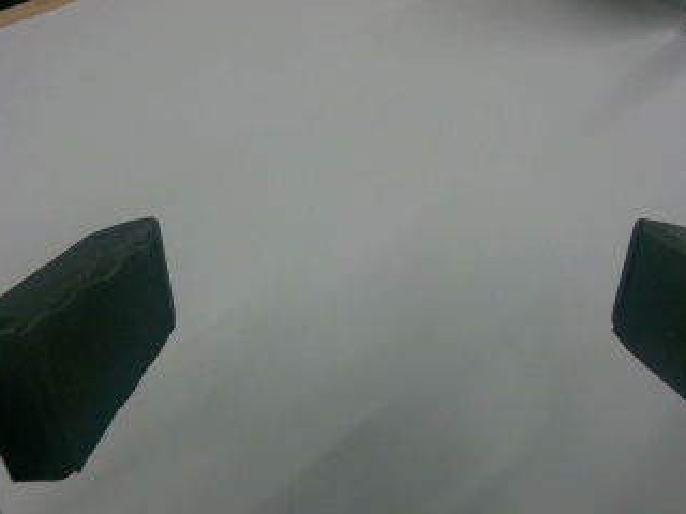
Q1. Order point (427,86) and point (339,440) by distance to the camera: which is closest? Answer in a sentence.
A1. Comparing point (427,86) and point (339,440), the smaller distance from the camera belongs to point (339,440).

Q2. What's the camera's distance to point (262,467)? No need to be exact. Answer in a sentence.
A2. The range from the camera to point (262,467) is 12 centimeters.

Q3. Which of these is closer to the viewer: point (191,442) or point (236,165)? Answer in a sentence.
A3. Of the two, point (191,442) and point (236,165), the one nearest the camera is point (191,442).

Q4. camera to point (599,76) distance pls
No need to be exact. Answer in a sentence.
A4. The camera sees point (599,76) at a depth of 22 centimeters.

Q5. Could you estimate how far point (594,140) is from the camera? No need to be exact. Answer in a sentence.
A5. From the viewpoint of this photo, point (594,140) is 19 centimeters away.

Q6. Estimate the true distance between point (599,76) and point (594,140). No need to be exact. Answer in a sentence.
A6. Point (594,140) lies at a distance from point (599,76) of about 5 centimeters.

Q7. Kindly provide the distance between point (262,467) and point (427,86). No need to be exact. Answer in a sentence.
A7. Point (262,467) and point (427,86) are 18 centimeters apart.

